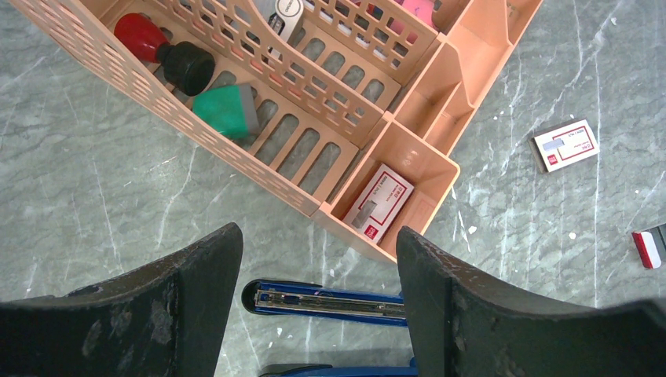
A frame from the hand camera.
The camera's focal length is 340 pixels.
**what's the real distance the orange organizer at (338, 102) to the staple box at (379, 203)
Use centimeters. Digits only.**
9.7

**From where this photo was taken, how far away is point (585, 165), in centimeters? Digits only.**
36.3

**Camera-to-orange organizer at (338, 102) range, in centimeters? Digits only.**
26.8

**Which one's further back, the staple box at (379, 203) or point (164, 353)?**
staple box at (379, 203)

